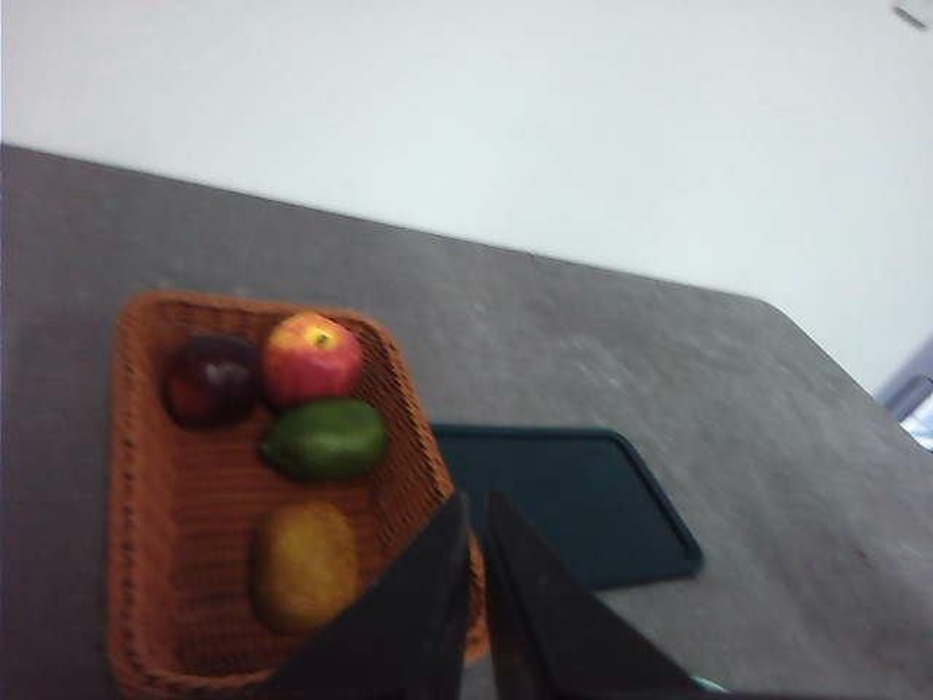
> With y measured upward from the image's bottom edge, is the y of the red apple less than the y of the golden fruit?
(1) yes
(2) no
2
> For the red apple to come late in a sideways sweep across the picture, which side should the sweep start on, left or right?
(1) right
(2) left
1
